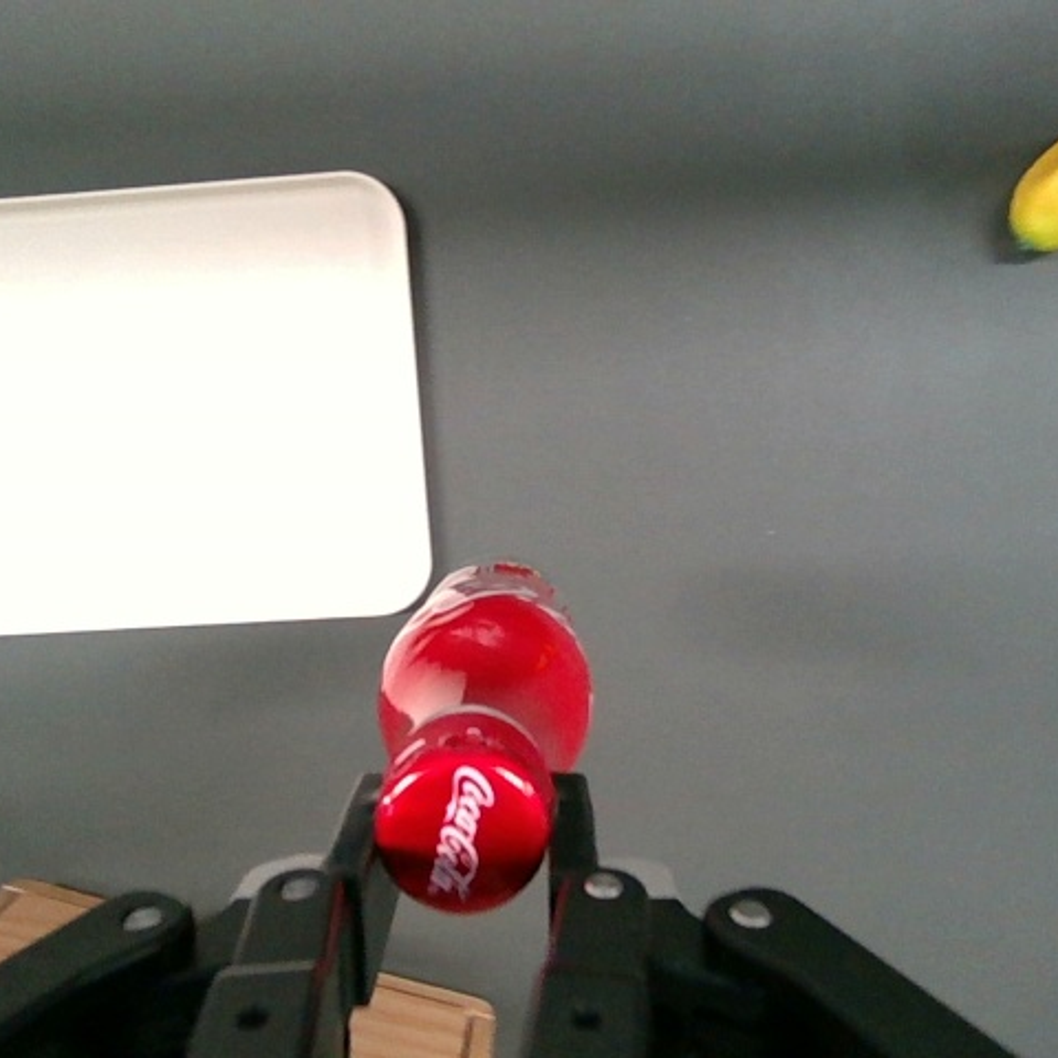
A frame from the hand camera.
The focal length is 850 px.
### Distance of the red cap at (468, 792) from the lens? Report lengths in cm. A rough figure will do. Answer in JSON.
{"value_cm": 12}

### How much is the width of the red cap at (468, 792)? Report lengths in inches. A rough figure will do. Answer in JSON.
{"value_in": 1}

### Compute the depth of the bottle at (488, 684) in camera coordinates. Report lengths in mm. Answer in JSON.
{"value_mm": 164}

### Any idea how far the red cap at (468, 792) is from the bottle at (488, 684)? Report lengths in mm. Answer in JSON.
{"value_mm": 41}

